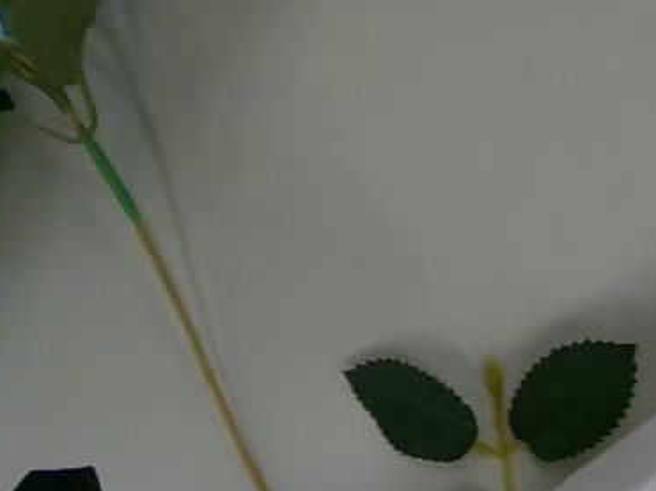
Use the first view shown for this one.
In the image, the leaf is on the right.
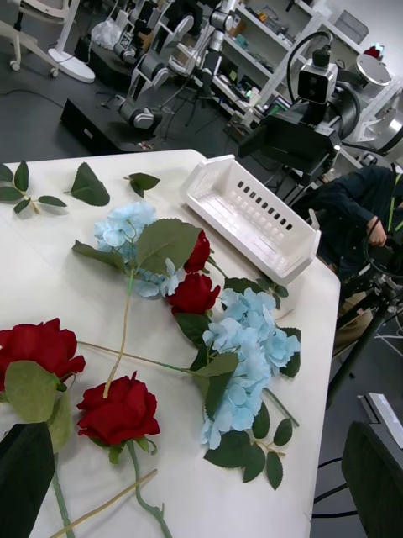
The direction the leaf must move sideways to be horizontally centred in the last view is right.
